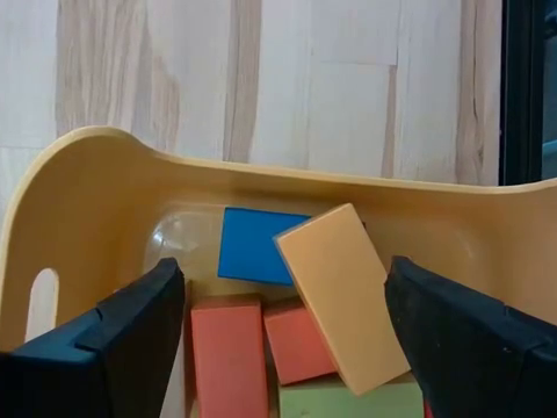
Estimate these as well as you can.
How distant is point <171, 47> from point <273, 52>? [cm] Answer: Around 5.4 centimeters
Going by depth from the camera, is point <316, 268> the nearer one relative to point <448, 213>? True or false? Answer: True
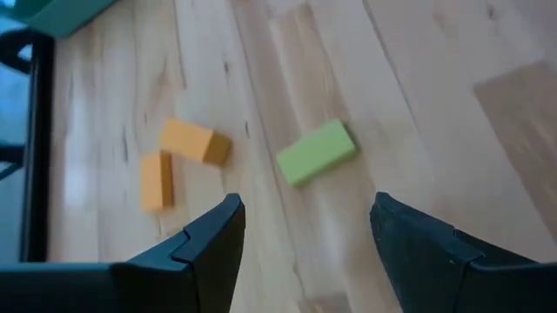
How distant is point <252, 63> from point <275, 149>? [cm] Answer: Around 9.6 centimeters
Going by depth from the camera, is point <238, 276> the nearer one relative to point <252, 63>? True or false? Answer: True
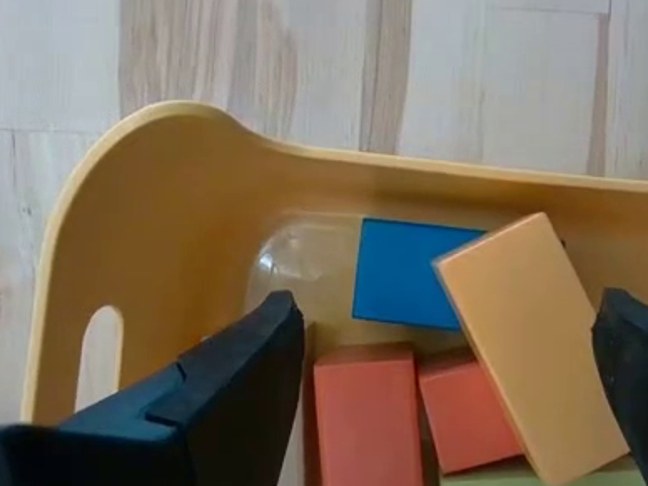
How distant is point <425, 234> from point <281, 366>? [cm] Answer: Around 8.3 centimeters
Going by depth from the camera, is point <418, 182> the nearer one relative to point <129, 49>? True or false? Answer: True
